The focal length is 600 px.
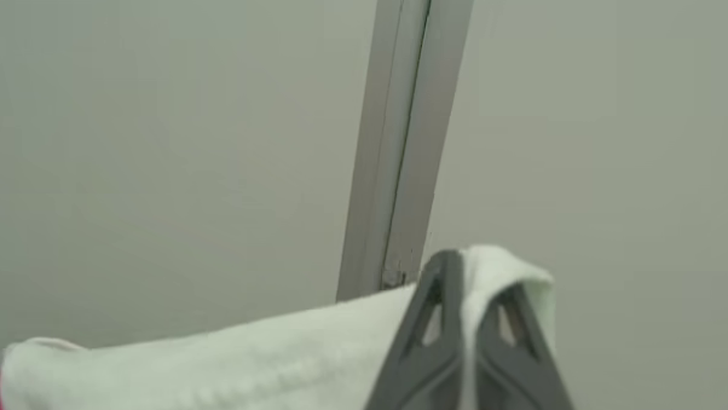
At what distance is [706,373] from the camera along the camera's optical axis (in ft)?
1.394

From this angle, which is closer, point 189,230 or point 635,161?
point 635,161

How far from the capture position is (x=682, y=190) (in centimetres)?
39.8

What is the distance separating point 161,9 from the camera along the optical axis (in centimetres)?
50.1

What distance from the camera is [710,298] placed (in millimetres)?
409

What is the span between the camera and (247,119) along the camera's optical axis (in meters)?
0.502

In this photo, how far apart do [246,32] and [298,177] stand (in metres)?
0.117

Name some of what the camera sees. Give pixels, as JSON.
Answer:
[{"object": "garment", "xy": [188, 398]}]

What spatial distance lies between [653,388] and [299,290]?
31.2cm

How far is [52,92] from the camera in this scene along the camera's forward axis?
1.818 ft

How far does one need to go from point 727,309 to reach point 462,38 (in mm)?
286

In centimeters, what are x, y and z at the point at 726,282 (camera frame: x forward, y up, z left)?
(40.2, -5.7, -27.0)

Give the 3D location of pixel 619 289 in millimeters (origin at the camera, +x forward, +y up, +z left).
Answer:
(432, -65, -197)

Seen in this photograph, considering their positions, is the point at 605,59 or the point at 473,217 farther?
the point at 473,217

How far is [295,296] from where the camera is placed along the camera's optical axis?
1.754ft

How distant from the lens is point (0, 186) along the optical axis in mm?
600

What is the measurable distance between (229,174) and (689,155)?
36.4 centimetres
